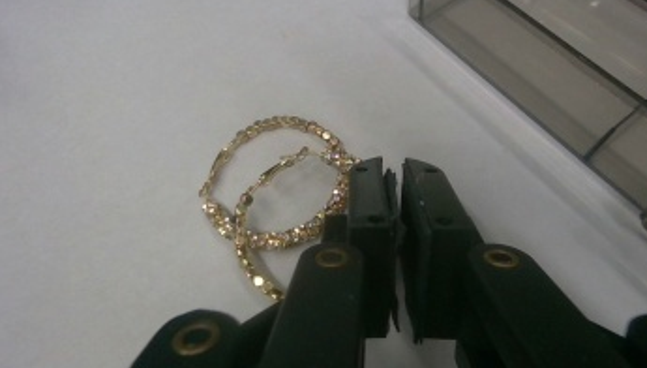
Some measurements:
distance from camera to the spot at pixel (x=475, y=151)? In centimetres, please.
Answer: 12.0 centimetres
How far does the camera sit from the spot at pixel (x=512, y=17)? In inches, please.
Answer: 4.1 inches
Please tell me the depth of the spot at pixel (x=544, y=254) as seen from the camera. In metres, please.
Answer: 0.105 metres
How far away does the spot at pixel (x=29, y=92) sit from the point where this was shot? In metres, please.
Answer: 0.150 metres
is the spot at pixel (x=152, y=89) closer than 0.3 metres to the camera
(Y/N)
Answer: Y
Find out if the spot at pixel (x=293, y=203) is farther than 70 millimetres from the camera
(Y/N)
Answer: Y
